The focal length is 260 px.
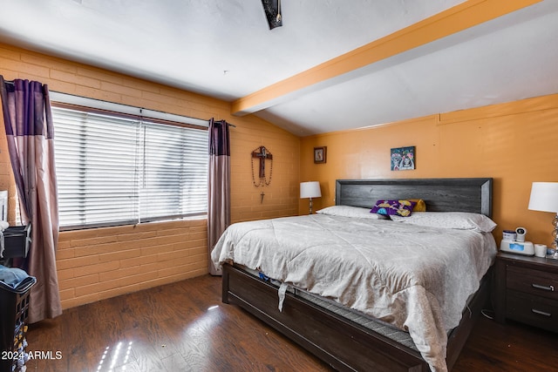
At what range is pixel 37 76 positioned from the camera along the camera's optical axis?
2381mm

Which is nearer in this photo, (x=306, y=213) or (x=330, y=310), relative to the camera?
(x=330, y=310)

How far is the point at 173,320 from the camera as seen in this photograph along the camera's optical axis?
2.36 metres

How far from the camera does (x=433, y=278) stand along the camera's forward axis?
1.39 metres

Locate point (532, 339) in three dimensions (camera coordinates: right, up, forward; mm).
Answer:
(2106, -1276, 2135)

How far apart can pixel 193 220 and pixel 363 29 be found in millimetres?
2864

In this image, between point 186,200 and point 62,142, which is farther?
point 186,200

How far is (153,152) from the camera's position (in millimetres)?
3098

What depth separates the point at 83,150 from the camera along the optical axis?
103 inches

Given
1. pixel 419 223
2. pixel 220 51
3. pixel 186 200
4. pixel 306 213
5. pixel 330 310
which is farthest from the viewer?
pixel 306 213

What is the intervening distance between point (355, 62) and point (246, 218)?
263cm

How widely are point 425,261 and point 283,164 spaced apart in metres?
3.25

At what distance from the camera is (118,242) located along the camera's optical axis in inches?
112

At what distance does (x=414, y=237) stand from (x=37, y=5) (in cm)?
324

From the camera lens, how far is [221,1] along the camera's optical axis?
1.71 m

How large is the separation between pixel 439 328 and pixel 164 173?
3.06 meters

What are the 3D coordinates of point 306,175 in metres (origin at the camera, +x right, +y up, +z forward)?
(0.51, 0.19, 4.75)

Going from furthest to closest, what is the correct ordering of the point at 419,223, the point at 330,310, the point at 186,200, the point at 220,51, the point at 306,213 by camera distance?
the point at 306,213, the point at 186,200, the point at 419,223, the point at 220,51, the point at 330,310

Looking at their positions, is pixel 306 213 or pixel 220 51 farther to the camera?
pixel 306 213

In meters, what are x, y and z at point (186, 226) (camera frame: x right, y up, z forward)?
(-1.22, -0.54, 3.38)

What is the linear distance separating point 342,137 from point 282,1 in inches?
108

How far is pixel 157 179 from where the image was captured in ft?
10.3

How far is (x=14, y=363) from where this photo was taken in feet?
4.88
